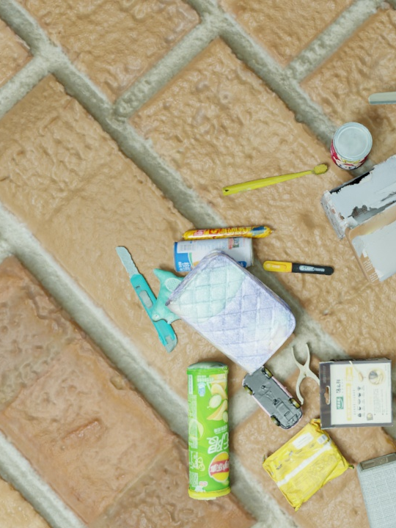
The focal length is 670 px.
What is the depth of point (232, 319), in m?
1.087
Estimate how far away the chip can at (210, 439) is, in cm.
113.4
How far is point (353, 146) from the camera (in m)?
1.116
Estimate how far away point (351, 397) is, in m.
1.119
